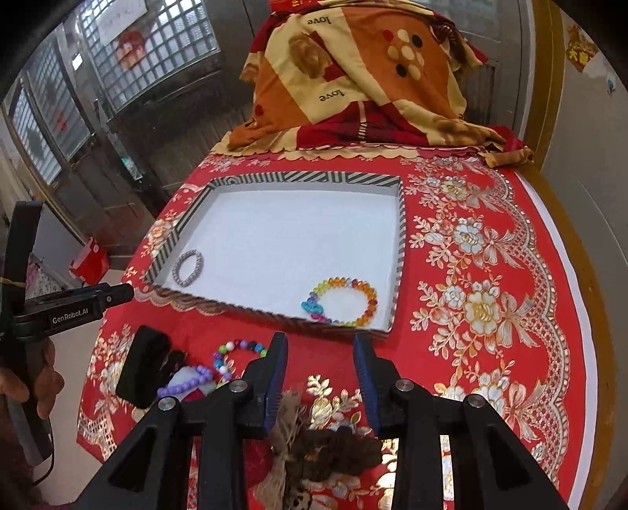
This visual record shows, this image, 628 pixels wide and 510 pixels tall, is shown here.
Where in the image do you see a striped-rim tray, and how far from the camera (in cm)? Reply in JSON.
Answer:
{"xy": [306, 177], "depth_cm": 35.1}

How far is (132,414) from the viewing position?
0.698 ft

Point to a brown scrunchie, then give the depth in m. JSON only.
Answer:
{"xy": [334, 451], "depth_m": 0.161}

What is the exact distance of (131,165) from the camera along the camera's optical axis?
867 mm

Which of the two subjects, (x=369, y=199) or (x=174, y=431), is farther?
(x=369, y=199)

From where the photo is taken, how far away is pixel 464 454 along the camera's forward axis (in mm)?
48

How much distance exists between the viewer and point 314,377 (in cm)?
22.0

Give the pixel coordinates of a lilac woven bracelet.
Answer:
[188,270]

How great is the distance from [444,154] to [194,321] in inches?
20.40

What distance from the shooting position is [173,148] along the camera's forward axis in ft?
2.674

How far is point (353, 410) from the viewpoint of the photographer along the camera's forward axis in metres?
0.196

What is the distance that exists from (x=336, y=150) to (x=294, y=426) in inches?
18.00

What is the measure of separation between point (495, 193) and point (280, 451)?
46.9 centimetres

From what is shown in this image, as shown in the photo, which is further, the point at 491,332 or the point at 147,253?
the point at 147,253

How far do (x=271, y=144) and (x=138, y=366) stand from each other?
1.600 ft

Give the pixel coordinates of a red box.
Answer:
(89, 261)

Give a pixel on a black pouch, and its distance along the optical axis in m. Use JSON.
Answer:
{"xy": [144, 367], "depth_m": 0.226}

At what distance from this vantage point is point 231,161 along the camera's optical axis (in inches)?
19.76

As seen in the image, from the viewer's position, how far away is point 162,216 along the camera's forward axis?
16.18 inches

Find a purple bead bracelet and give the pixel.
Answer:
[186,386]

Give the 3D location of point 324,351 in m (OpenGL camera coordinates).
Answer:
(0.008, -0.072, -0.233)

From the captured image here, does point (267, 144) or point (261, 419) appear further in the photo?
point (267, 144)

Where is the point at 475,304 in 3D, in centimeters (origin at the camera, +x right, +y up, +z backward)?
(17.7, -2.9, -22.7)
